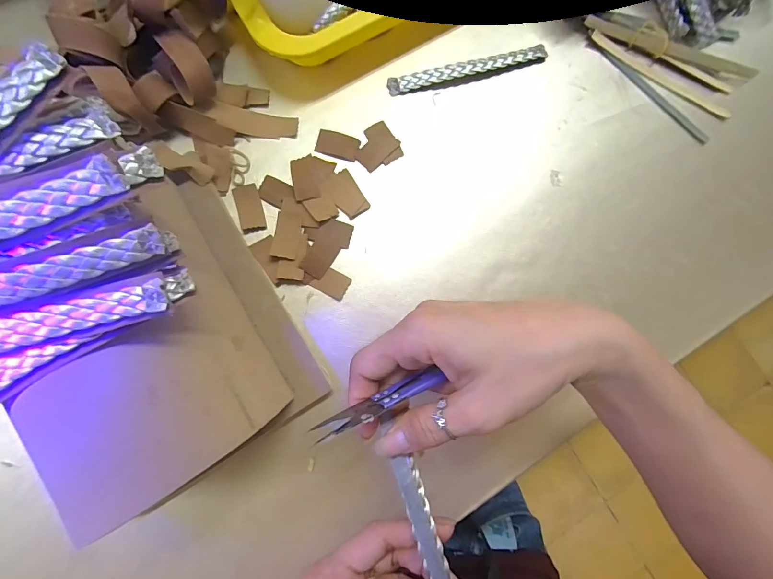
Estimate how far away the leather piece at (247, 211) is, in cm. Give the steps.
Edges: (243, 184), (255, 231)
Actual size: about 3.7 cm
Size in the image = sqrt((255 - 243)^2 + (231 - 184)^2) = 49 px
Focal length: about 380 px
Depth = focal length * actual size / size in the image = 380 * 3.7 / 49 = 28.7 cm
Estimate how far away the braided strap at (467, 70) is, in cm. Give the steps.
Edges: (387, 90), (547, 52)
Actual size: about 13.6 cm
Size in the image = sqrt((547 - 387)^2 + (90 - 52)^2) = 164 px
Depth = focal length * actual size / size in the image = 380 * 13.6 / 164 = 31.5 cm
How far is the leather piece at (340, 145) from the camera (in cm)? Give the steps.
Edges: (317, 139), (357, 151)
Actual size: about 3.4 cm
Size in the image = sqrt((357 - 317)^2 + (151 - 139)^2) = 42 px
Depth = focal length * actual size / size in the image = 380 * 3.4 / 42 = 30.8 cm
